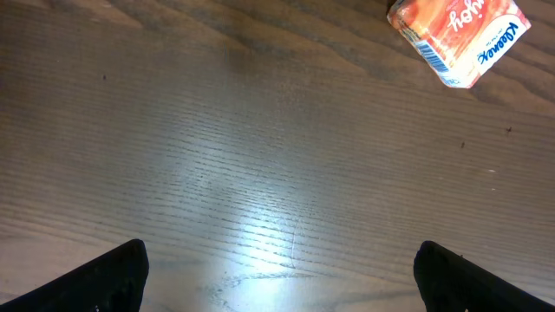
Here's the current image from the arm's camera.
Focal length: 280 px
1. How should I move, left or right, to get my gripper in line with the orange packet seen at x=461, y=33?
Right.
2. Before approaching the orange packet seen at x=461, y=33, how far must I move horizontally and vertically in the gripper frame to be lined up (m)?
Right by 0.116 meters and up by 0.065 meters.
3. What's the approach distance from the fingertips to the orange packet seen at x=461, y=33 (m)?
0.121 meters.
